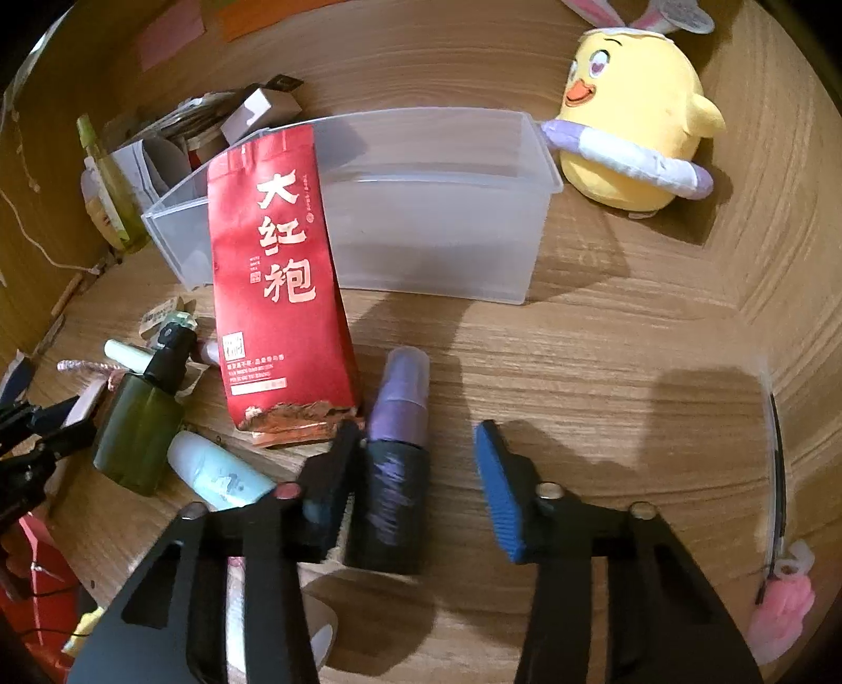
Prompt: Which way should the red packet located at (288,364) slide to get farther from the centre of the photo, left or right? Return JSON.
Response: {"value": "left"}

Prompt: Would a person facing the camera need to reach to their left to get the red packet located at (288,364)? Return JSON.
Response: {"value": "no"}

